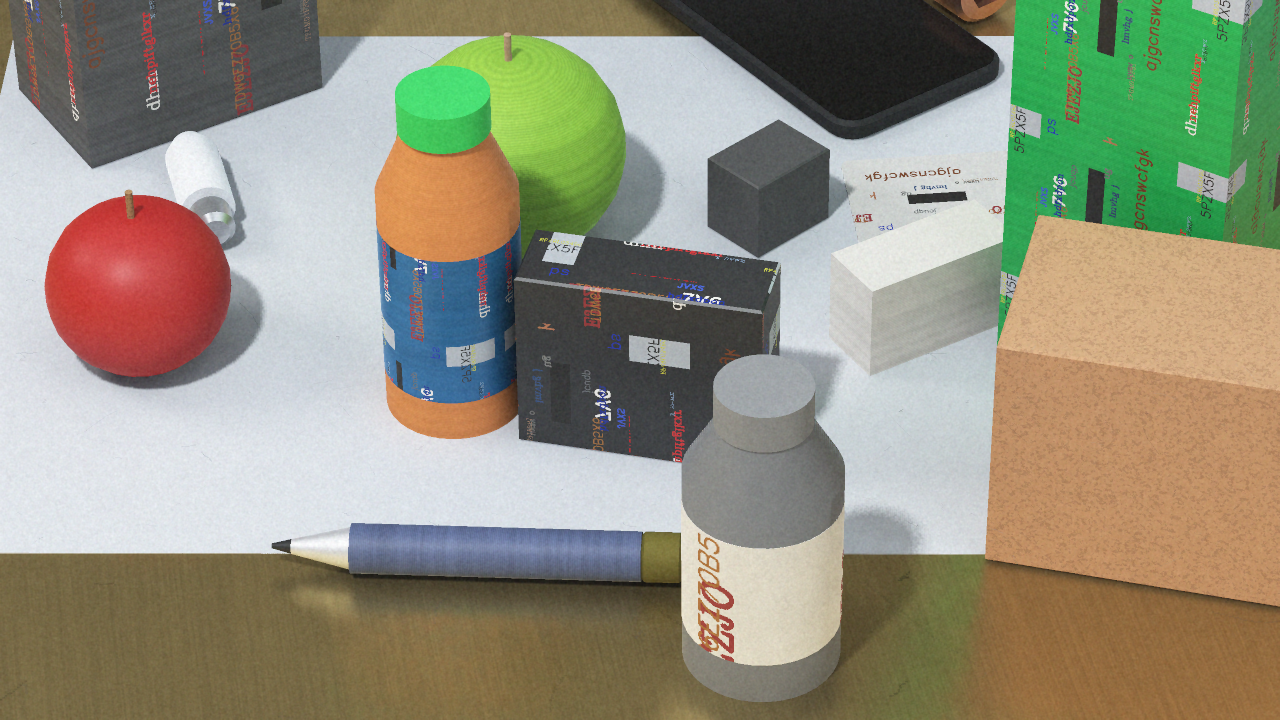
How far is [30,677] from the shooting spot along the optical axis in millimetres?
1293

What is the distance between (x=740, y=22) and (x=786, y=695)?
0.358m

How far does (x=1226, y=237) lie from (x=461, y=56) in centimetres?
27.2

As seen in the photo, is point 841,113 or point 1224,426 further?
point 841,113

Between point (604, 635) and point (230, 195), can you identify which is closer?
point (604, 635)

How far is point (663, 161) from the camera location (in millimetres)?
1504

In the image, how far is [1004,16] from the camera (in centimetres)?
157.5

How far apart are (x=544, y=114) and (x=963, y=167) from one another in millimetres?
170

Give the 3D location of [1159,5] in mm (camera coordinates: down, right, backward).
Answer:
(-109, 159, -1296)

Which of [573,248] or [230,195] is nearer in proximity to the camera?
[573,248]

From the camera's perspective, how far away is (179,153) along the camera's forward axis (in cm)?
147.9

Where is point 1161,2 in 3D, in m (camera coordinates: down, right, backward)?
(-0.110, 0.160, -1.294)

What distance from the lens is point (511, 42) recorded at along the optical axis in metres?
1.437

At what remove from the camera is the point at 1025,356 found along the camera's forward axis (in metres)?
1.278

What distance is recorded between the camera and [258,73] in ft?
4.989

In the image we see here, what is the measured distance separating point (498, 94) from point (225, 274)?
0.361ft

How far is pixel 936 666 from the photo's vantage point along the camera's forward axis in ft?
4.243
